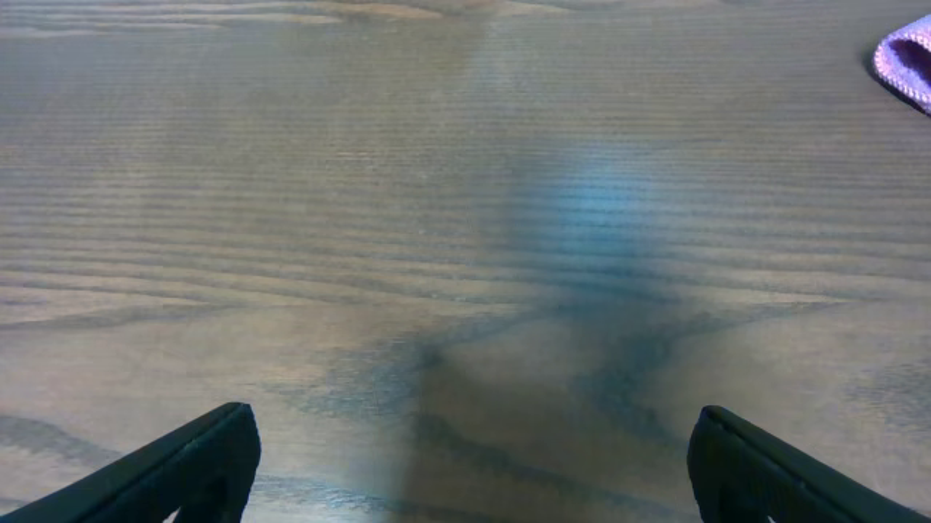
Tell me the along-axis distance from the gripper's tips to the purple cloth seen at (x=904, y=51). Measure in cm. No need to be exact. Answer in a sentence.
The forward offset of the purple cloth seen at (x=904, y=51) from the gripper's fingertips along the approach axis is 18 cm.

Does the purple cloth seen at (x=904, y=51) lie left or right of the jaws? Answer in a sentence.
To bring the tool in line with the purple cloth seen at (x=904, y=51), nudge it right.

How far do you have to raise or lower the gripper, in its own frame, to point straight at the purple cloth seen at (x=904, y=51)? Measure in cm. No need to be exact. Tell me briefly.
Go 6 cm up.

